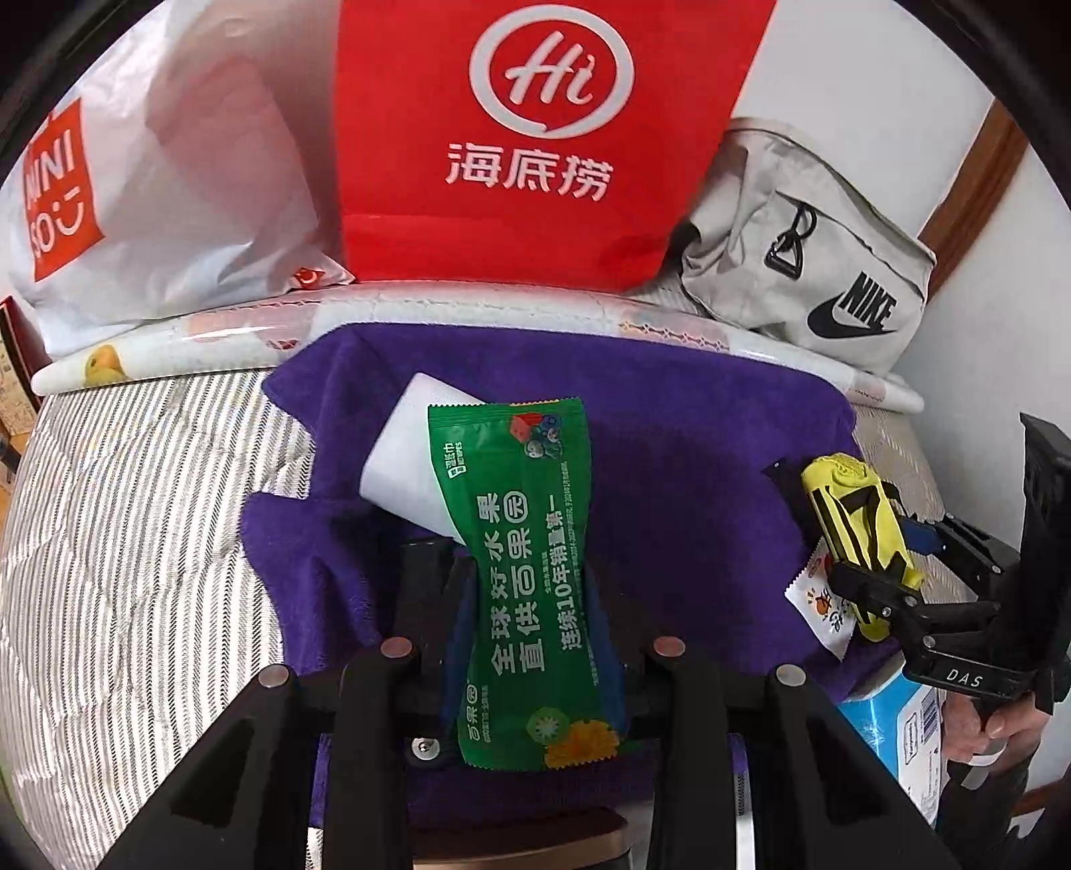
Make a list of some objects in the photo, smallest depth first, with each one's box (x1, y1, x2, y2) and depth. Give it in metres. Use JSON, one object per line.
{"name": "white tissue", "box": [359, 373, 483, 543], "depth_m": 0.138}
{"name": "rolled plastic mat", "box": [33, 281, 924, 414], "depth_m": 0.173}
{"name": "white small packet", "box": [785, 539, 857, 661], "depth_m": 0.185}
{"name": "purple towel", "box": [242, 325, 891, 826], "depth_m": 0.206}
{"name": "beige Nike bag", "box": [681, 119, 935, 375], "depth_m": 0.234}

